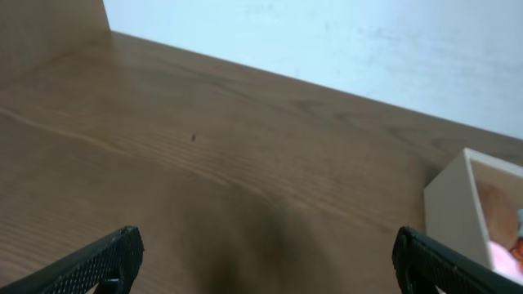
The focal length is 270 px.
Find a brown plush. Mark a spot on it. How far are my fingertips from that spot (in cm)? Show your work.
Where the fingertips would meet: at (260, 240), depth ~ 9.5 cm
Brown plush: at (500, 211), depth ~ 32.5 cm
Ahead = object depth - fingertip depth = 32.5 - 9.5 = 23.0 cm
Right of the fingertips ~ 29.6 cm
Down from the fingertips ~ 4.7 cm
Straight-line distance = sqrt(ahead**2 + right**2 + down**2) = sqrt(23.0**2 + 29.6**2 + 4.7**2) = 37.8 cm
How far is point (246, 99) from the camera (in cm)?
55.0
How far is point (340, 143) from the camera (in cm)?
49.6
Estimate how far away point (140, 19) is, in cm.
63.0
